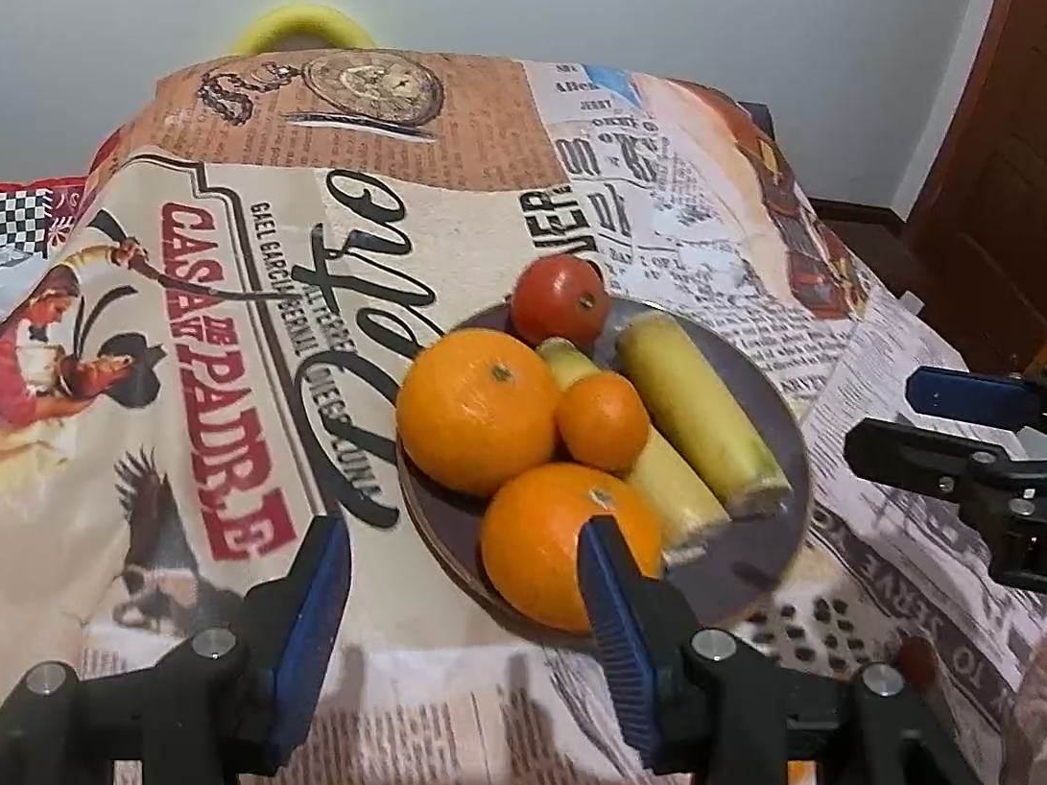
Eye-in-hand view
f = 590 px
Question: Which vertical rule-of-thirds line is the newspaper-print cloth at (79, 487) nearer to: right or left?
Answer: left

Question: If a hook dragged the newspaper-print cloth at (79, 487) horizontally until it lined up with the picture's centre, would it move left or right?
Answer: right

